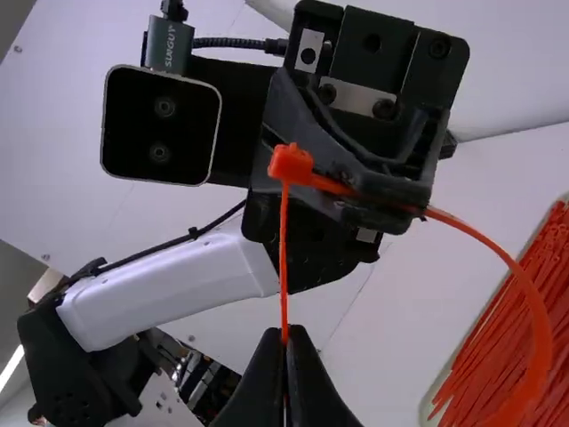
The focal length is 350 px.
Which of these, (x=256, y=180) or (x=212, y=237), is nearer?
(x=256, y=180)

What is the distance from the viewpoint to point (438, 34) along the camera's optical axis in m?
0.13

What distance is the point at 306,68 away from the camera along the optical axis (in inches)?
5.61

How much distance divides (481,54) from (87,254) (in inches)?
35.61

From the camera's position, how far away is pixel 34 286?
9.497 ft

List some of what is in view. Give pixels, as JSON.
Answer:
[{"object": "red cable tie", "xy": [283, 258]}]

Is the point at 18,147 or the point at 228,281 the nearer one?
the point at 228,281

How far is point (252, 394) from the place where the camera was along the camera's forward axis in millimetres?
61

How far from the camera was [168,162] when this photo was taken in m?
0.14

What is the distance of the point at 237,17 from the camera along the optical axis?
0.81 m

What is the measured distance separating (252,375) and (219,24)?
89.1 cm

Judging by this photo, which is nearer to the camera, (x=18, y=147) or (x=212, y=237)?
(x=212, y=237)

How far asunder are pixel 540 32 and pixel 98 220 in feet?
2.94

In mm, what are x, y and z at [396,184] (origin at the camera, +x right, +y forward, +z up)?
(21, 68, 6)

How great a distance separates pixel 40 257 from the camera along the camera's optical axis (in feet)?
2.69

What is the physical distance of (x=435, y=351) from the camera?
52.3cm

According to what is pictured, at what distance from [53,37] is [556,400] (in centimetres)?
107.5

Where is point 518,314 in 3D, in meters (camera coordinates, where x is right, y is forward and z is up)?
(0.284, 0.420, -0.118)
